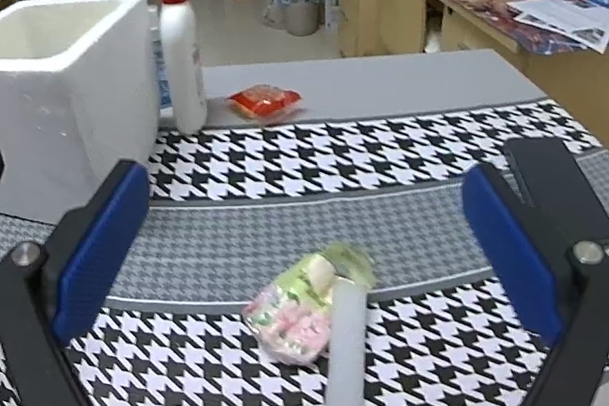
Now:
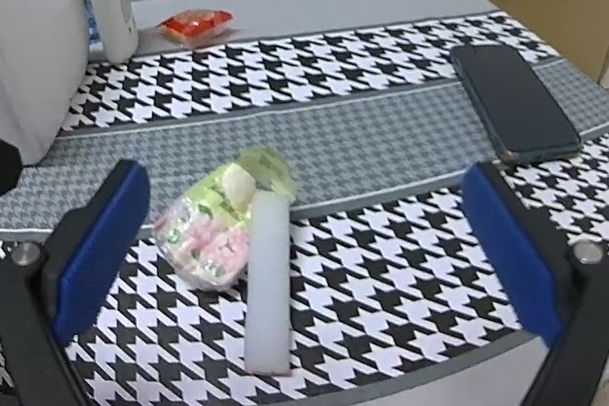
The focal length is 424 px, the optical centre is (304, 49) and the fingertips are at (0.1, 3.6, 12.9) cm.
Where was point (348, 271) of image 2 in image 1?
[412, 349]
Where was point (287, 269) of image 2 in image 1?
[362, 348]
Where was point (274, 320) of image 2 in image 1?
[351, 391]
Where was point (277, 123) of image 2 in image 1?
[348, 210]
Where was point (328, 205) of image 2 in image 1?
[396, 290]
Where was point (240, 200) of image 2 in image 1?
[322, 287]
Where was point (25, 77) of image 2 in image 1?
[108, 153]
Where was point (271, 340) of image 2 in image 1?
out of view
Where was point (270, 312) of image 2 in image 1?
[347, 384]
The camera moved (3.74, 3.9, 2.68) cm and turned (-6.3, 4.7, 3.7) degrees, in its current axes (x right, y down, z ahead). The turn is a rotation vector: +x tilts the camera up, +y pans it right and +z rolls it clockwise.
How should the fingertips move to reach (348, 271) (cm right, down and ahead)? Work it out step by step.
Match in image 1: (412, 349)
Lens distortion: too large to triangulate
Depth by eye: about 21.2 cm
Right of the camera: about 2.5 cm
Down from the camera: about 12.4 cm
From the fingertips = (right, down, depth) - fingertips = (2.5, 12.4, 21.2) - (0.1, 3.6, 12.9) = (2.4, 8.8, 8.3) cm
Between the fingers? no
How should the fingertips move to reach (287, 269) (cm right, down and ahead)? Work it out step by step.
Match in image 1: (362, 348)
Lens distortion: too large to triangulate
Depth by eye: about 20.1 cm
Right of the camera: about -0.9 cm
Down from the camera: about 11.6 cm
From the fingertips = (right, down, depth) - fingertips = (-0.9, 11.6, 20.1) - (0.1, 3.6, 12.9) = (-1.0, 8.0, 7.2) cm
Between the fingers? no
